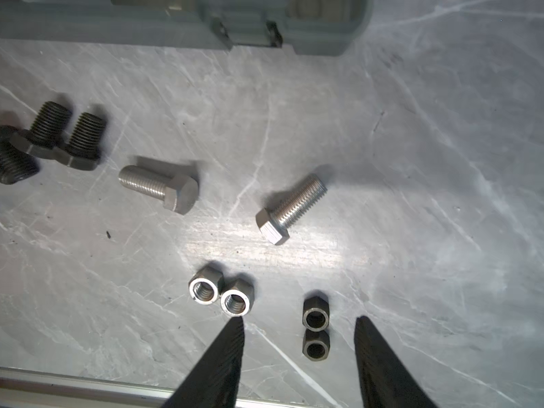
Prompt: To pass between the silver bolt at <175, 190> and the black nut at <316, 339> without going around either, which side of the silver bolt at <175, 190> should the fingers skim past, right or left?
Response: right

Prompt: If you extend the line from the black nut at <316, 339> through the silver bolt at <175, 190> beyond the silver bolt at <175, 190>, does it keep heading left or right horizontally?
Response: left

